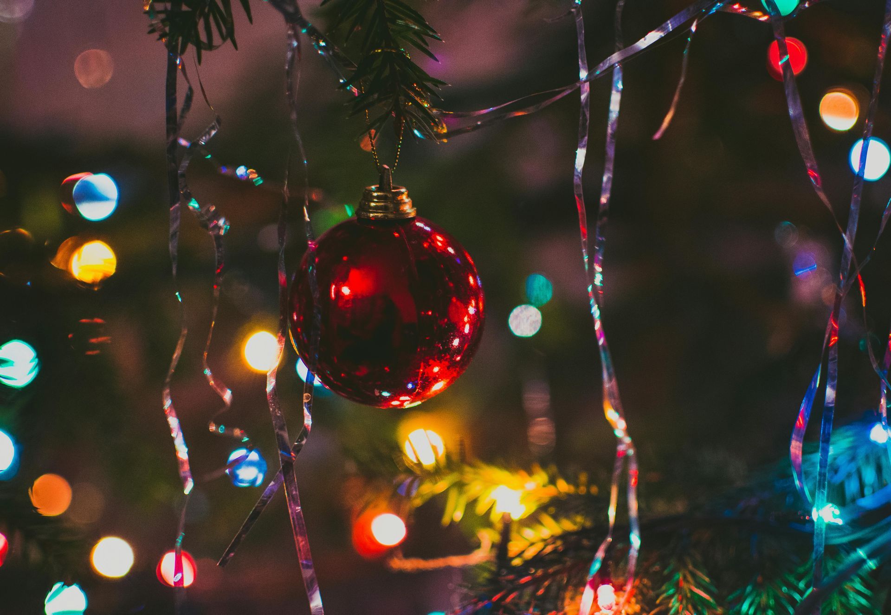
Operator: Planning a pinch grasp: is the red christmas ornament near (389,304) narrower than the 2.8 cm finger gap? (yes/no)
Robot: no
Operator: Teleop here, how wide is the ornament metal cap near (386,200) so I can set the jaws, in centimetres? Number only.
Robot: 1.7
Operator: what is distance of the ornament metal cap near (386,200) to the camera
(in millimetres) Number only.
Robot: 284
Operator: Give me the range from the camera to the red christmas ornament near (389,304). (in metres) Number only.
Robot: 0.269
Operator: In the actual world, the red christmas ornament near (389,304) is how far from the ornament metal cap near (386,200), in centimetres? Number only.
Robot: 3.6
